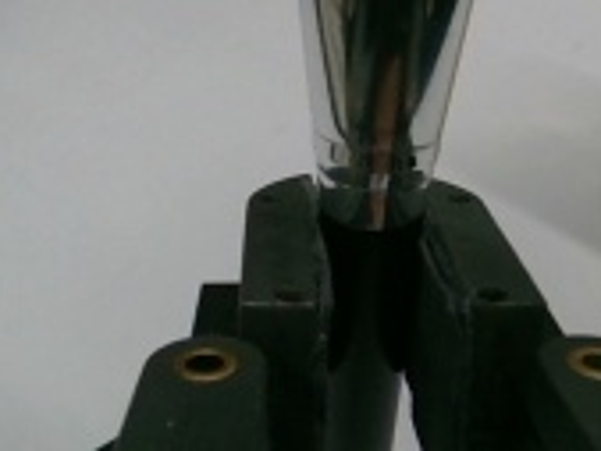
In terms of distance to the camera, between point column 51, row 143 and point column 382, row 175 the larger belongs to point column 51, row 143.
Seen from the camera, point column 524, row 211 lies at a depth of 24cm.
Point column 378, row 200 is at a depth of 7cm.
